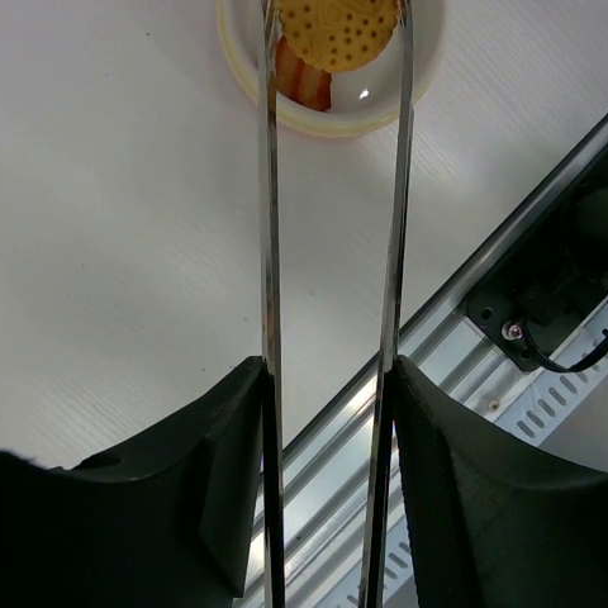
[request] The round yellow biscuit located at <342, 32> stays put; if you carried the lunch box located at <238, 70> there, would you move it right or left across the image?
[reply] Right
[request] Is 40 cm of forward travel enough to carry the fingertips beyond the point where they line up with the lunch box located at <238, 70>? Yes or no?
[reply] Yes
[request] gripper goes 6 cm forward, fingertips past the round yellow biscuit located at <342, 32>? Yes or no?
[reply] No
